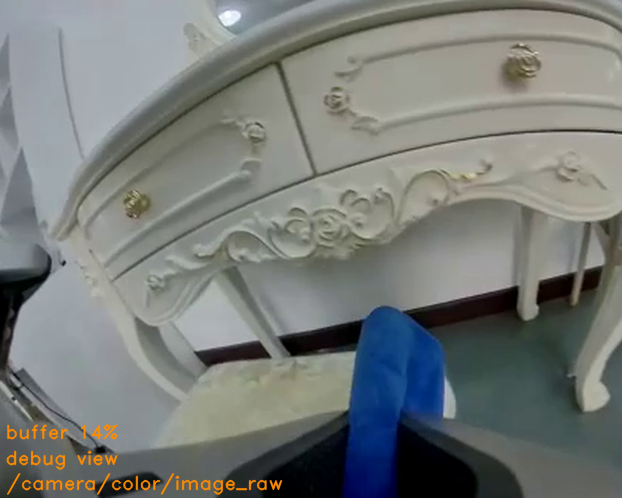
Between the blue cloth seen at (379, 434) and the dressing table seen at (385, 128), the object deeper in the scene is the dressing table.
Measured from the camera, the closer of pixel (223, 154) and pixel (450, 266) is pixel (223, 154).
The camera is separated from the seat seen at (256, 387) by 24.1 cm.
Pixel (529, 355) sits 43.3 cm from the camera.
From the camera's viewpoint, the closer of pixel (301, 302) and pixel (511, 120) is pixel (511, 120).
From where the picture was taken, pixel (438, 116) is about 17.6 cm away.
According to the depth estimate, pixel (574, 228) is 46.1 cm from the camera.
